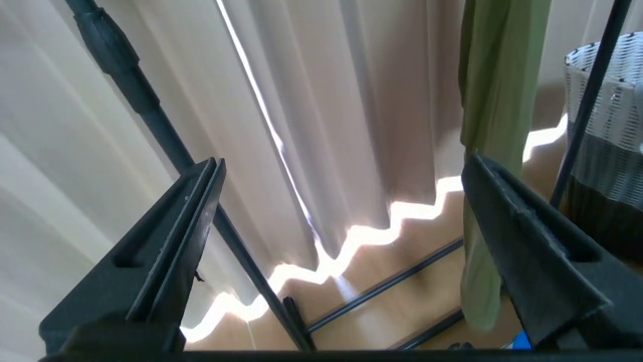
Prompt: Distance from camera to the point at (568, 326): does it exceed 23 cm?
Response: No

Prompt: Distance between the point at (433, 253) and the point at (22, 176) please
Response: roughly 88 cm

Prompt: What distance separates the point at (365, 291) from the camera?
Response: It's about 86 cm away.

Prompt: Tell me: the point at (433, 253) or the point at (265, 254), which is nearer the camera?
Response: Going with the point at (265, 254).

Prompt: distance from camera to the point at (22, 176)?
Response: Looks like 49 cm.

